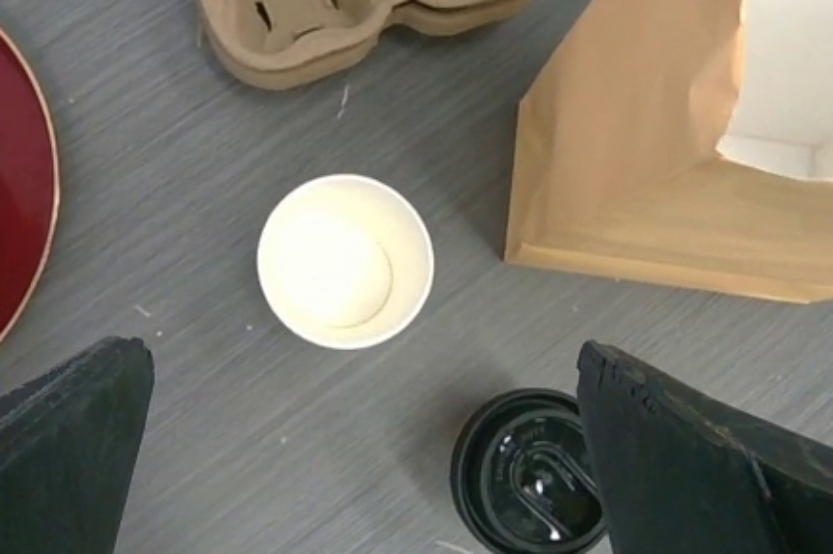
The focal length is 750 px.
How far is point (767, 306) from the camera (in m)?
0.496
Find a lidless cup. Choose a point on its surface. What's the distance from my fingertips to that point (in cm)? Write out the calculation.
Where the fingertips would meet: pixel (361, 354), depth ≈ 14.9 cm
Lidless cup: pixel (344, 260), depth ≈ 46.2 cm
Ahead = object depth - fingertip depth = 46.2 - 14.9 = 31.3 cm
Right of the fingertips ≈ -1.7 cm
Down from the fingertips ≈ -1.9 cm
Straight-line distance = √(ahead² + right² + down²) = √(31.3² + (-1.7)² + (-1.9)²) = 31.4 cm
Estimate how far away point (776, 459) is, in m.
0.085
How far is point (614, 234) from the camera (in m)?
0.354
